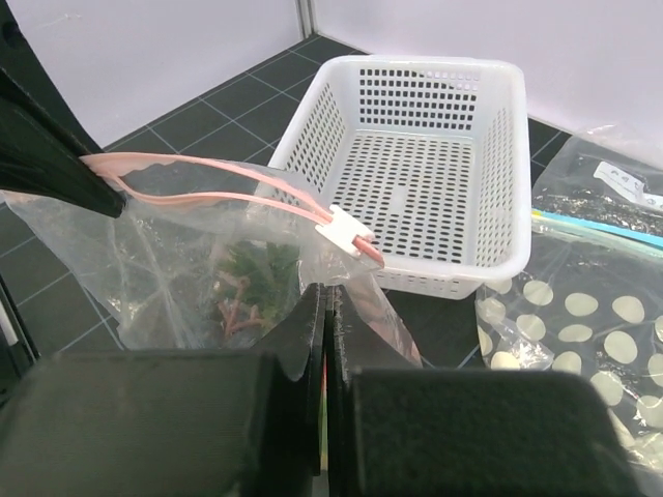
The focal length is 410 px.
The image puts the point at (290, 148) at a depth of 46.0 centimetres.
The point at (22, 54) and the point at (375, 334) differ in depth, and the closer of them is the point at (375, 334).
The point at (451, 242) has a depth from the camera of 47.3 centimetres.
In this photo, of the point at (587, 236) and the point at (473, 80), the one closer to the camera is the point at (587, 236).
